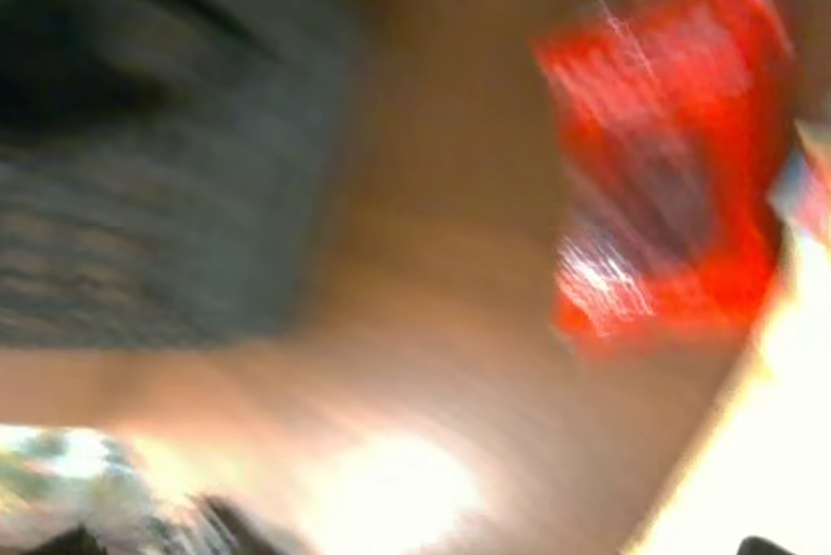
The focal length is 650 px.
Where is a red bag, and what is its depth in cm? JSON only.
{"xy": [667, 73], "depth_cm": 32.3}
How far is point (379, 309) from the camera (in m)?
0.51
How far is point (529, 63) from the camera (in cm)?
43.2
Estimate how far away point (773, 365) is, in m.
0.29
